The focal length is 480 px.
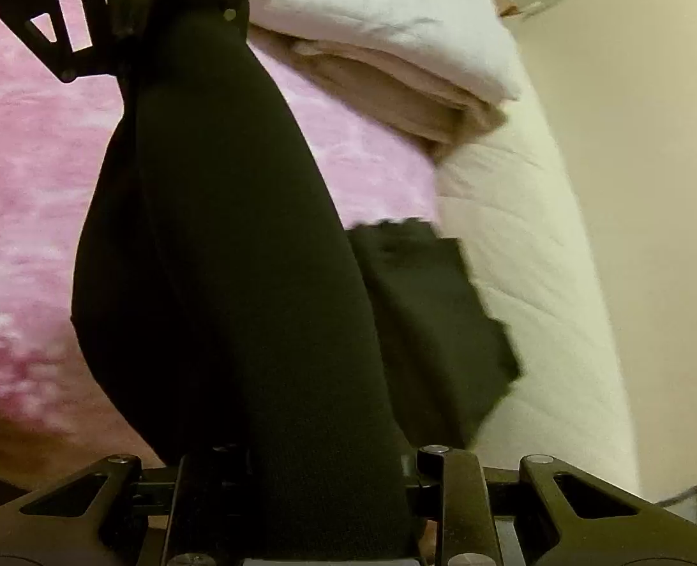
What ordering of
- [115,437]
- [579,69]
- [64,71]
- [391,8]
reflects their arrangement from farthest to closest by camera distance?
[579,69], [391,8], [115,437], [64,71]

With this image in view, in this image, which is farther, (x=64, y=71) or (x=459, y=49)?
(x=459, y=49)

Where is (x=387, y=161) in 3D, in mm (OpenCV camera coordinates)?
(82, -258, 985)

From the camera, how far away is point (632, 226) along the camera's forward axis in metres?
0.895

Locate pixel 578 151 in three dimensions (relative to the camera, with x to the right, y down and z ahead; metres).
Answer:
(0.587, -0.344, 1.085)

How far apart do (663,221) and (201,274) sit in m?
1.031

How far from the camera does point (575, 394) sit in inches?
26.33

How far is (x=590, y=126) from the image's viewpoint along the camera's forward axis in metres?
1.084

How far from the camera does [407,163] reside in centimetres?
103.9

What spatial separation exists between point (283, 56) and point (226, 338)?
2.925 ft

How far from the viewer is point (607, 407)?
0.651m

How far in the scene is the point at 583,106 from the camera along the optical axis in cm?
112.5

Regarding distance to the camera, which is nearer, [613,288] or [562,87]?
[613,288]

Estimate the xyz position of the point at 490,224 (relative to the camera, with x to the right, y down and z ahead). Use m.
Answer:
(0.281, -0.119, 0.910)

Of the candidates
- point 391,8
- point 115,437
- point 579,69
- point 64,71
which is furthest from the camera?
point 579,69

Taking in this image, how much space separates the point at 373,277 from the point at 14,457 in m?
0.436

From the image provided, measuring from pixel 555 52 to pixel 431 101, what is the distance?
608mm

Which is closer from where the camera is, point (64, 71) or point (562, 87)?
point (64, 71)

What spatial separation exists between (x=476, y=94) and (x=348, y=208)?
0.429 metres

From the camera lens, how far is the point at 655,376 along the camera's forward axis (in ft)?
2.418

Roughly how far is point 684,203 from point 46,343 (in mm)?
1101

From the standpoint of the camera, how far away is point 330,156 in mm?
879

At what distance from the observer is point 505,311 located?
2.563 ft
